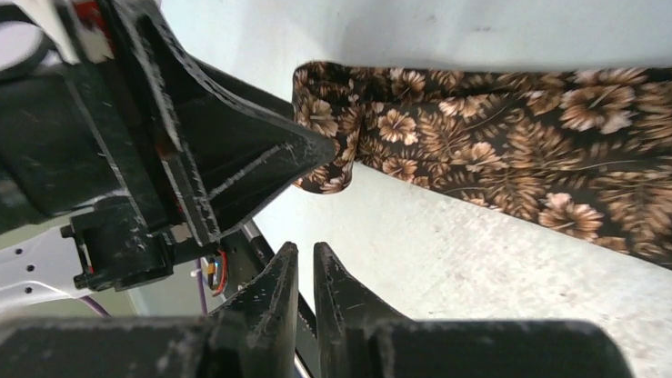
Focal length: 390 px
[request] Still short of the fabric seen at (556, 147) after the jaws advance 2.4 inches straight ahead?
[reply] no
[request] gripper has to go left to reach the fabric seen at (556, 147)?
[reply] no
